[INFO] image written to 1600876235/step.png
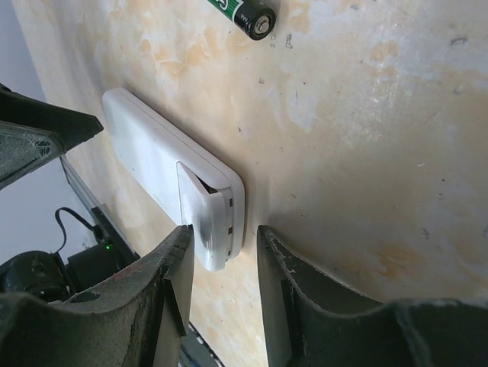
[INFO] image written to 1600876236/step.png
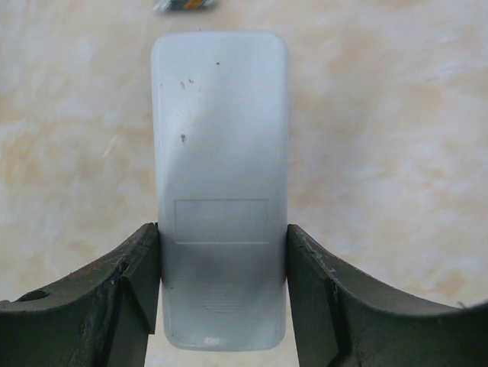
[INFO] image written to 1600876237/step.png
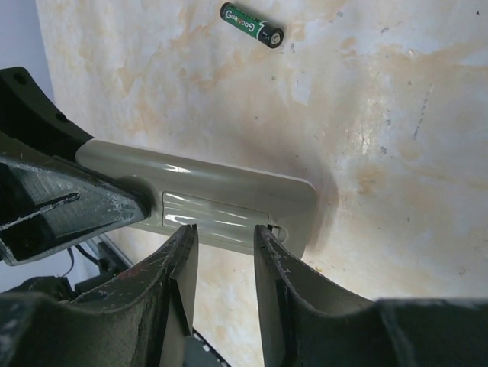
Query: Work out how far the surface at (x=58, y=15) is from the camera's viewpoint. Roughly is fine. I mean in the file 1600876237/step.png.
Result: 44 cm.
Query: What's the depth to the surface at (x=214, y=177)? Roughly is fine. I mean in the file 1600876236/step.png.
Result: 13 cm.
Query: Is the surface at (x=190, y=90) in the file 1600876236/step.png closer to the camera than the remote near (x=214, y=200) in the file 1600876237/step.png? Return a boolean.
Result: True
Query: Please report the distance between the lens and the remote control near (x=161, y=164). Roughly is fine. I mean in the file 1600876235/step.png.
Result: 17 cm.
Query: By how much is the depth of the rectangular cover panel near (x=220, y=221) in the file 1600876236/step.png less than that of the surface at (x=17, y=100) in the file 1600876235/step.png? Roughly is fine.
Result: 11 cm.
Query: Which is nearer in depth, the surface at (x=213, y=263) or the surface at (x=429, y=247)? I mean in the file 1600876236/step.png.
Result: The surface at (x=213, y=263).
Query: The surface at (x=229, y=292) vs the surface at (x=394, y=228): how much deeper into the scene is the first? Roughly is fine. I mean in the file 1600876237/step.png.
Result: 12 cm.
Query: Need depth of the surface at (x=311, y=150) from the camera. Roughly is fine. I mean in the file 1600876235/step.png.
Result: 11 cm.
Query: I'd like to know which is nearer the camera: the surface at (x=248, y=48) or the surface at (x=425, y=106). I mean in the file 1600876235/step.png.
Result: The surface at (x=425, y=106).
